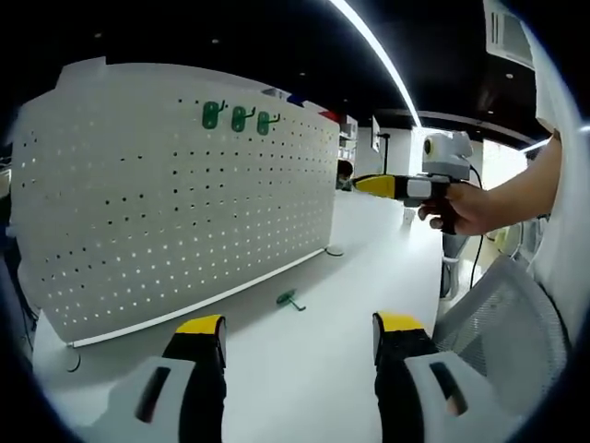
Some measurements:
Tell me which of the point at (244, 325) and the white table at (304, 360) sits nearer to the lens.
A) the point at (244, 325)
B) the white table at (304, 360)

B)

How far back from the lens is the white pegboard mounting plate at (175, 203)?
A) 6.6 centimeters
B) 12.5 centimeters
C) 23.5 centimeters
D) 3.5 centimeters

C)

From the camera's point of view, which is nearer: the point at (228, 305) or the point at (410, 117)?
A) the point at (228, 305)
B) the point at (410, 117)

A)

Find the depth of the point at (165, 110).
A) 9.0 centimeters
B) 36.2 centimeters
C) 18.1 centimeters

C)

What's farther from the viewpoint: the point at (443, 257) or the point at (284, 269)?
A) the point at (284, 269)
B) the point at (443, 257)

B)

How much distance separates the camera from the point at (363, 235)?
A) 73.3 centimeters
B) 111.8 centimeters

A)

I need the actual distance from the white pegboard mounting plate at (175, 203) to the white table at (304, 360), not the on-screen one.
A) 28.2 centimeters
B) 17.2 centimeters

A)

